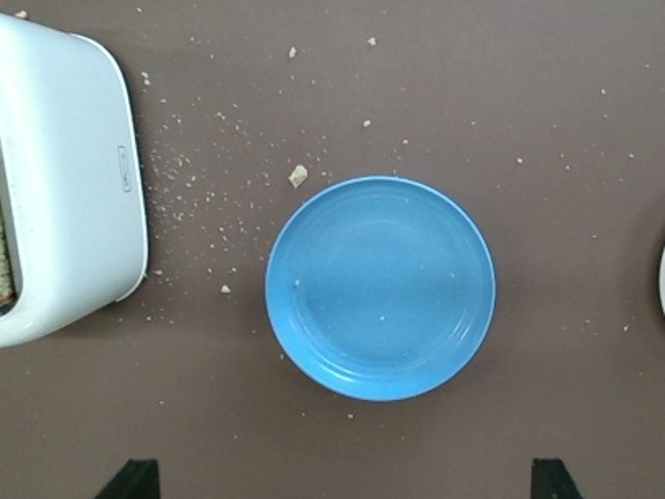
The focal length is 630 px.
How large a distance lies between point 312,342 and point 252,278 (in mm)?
78

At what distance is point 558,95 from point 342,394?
32.1 cm

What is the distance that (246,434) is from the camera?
600 millimetres

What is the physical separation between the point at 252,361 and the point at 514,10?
15.19 inches

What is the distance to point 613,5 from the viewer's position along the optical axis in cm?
50.7

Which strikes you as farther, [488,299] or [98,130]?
[488,299]

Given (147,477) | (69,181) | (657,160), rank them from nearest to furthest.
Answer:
1. (147,477)
2. (69,181)
3. (657,160)

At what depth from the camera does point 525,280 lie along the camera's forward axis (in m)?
0.551

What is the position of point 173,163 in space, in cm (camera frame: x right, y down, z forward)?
(-13.9, -7.6, 56.5)

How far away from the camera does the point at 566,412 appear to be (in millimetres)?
566

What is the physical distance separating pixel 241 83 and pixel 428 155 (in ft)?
0.567

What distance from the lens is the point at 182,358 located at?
593 mm

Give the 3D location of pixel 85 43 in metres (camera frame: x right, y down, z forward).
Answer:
(-0.195, -0.164, 0.511)

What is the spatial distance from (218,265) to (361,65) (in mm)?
217

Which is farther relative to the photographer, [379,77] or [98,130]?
[379,77]

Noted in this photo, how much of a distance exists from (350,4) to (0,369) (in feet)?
1.512

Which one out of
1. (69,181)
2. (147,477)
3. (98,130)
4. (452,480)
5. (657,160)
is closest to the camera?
(147,477)

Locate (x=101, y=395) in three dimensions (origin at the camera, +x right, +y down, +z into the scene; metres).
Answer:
(-0.213, 0.136, 0.607)

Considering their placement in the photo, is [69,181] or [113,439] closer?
[69,181]

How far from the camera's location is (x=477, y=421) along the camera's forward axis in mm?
576

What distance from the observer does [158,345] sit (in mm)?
593

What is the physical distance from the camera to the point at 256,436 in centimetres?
59.9

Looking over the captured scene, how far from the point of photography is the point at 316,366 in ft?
1.853
